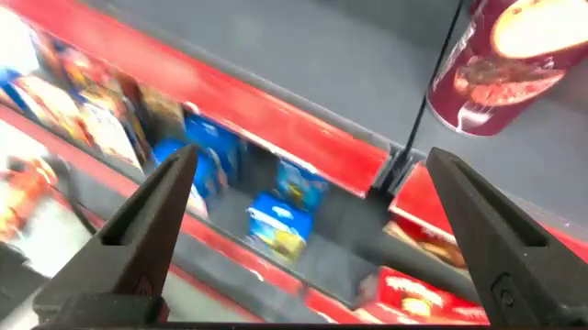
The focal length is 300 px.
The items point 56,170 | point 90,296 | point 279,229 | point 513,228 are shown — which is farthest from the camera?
point 56,170

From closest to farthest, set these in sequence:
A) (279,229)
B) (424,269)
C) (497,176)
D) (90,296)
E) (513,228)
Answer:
(90,296) → (513,228) → (497,176) → (279,229) → (424,269)

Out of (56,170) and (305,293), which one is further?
(56,170)

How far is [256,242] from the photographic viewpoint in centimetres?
56.5

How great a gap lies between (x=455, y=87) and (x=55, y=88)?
65.1 cm

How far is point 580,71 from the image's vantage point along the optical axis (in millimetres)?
294

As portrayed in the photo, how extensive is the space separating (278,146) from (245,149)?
358 mm

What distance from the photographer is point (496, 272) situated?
8.2cm

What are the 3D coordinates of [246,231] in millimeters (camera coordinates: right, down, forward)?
(-86, 127, 575)

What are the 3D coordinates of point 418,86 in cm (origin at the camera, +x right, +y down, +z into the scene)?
(10.8, -6.7, 25.7)

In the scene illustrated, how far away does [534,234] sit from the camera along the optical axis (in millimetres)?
81

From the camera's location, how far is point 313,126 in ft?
0.754

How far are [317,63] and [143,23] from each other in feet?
0.499

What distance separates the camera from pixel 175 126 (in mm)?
676

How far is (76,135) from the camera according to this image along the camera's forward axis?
629 mm

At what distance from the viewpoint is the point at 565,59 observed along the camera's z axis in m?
0.171

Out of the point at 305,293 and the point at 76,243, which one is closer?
the point at 305,293

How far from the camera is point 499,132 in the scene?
23.1cm

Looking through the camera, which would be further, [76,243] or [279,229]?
[76,243]

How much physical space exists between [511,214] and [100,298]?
107 mm

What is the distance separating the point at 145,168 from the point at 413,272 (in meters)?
0.560

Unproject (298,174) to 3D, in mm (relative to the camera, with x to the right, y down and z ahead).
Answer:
(11, 17, 541)

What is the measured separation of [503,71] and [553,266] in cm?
16.1
